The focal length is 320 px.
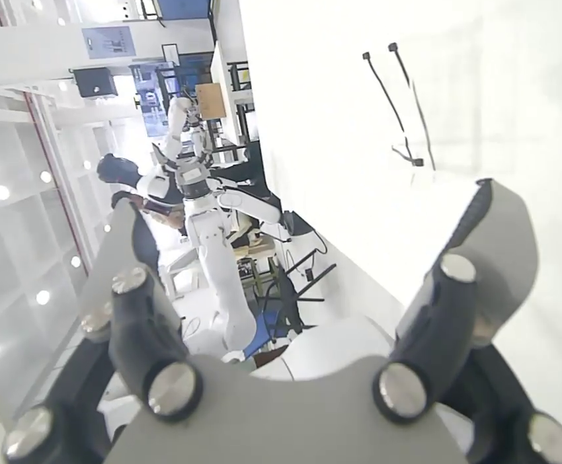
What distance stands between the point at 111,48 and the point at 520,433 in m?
5.448

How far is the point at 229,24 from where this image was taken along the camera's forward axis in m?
3.450

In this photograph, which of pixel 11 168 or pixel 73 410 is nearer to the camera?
pixel 73 410

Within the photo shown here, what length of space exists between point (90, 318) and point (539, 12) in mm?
221

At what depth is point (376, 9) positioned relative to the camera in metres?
0.227

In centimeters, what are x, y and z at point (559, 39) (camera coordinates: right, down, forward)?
(13.1, -8.9, 11.8)

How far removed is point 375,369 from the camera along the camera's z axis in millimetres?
61

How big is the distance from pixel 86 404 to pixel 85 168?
601.5cm

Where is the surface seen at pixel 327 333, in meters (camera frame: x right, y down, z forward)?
(0.102, 0.195, 0.630)

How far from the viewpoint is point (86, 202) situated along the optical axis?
5.160 m

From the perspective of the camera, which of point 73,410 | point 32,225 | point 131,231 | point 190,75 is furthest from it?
point 32,225

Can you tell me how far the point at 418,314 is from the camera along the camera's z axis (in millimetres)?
75

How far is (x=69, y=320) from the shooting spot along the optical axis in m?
4.748

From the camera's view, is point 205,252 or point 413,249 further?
point 205,252

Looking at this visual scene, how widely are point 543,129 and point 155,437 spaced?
0.644 ft

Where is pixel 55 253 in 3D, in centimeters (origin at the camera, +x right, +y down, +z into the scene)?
(-319.9, 26.0, 458.2)

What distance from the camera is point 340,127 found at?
1.161 ft

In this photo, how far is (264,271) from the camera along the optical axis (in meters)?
4.502

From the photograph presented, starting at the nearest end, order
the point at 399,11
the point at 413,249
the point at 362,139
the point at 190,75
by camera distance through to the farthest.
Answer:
the point at 399,11 → the point at 413,249 → the point at 362,139 → the point at 190,75

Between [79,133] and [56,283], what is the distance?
2334mm

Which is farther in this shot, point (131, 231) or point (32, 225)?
point (32, 225)

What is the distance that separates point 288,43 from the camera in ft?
1.438

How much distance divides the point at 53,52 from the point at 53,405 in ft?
18.178
